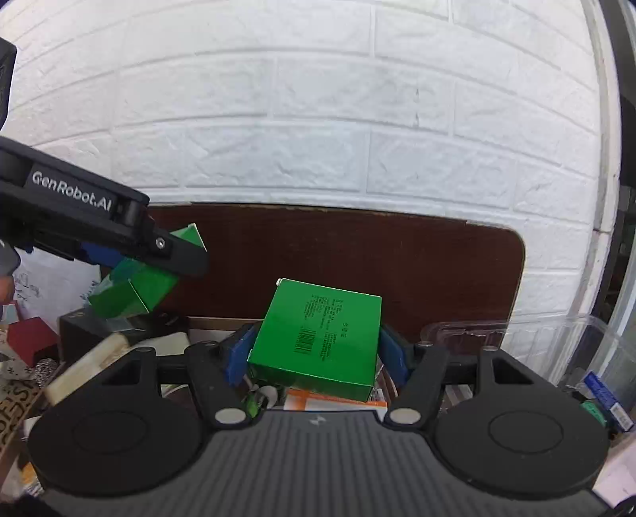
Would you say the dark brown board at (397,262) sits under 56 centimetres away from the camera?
yes
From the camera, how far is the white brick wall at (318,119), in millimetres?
Its depth is about 275 millimetres.
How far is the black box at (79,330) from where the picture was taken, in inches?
That's 7.0 inches.
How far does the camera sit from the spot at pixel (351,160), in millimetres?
The depth is 289 millimetres.
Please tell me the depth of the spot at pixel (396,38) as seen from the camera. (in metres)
0.248 metres, roughly.
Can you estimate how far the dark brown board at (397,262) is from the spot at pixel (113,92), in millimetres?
Around 378 millimetres, point to point.
